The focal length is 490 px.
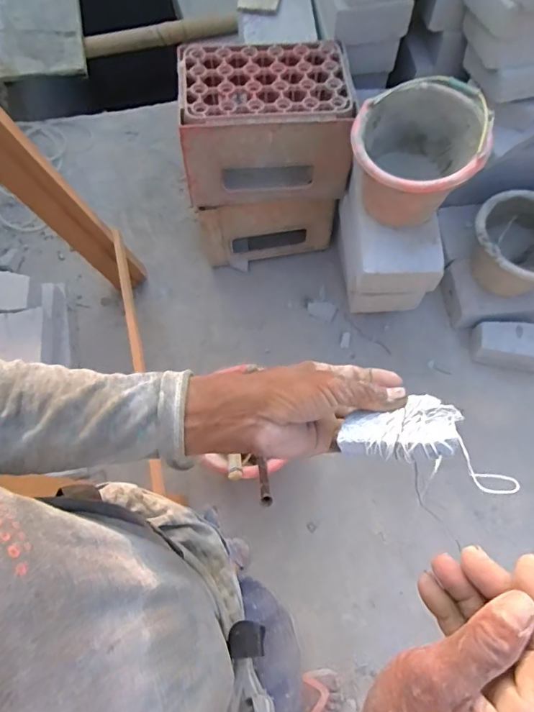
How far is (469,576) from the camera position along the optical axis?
0.267m

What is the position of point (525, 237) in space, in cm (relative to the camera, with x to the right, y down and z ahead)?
(77.2, -35.4, 147.6)

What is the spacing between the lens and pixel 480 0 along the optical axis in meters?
1.222

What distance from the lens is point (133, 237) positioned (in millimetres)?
1811

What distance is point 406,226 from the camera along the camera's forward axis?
127.4cm

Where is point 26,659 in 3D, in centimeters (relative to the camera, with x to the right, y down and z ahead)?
(-10.1, 12.8, 20.8)

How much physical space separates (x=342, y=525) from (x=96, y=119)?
69.53 inches

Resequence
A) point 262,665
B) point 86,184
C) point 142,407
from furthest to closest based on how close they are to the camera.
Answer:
point 86,184, point 262,665, point 142,407

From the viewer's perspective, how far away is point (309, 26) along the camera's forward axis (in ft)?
4.515

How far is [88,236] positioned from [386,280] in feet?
2.637

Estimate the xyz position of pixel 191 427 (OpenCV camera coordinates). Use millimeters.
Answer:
(-55, 52, 360)

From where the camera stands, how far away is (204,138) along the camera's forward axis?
1.215m

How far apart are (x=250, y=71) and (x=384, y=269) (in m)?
0.616

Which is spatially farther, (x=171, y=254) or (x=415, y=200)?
(x=171, y=254)

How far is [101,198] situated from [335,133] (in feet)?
3.237

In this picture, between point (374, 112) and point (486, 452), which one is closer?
point (374, 112)

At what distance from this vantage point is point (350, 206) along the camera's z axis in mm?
1381

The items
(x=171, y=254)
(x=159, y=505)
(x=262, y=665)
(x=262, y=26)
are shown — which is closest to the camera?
(x=159, y=505)

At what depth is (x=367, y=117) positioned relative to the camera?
109.8cm

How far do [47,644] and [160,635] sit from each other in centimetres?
10.8

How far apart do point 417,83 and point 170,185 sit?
0.998 metres

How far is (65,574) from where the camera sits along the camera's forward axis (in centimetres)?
25.2

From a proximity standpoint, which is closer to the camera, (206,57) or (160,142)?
(206,57)
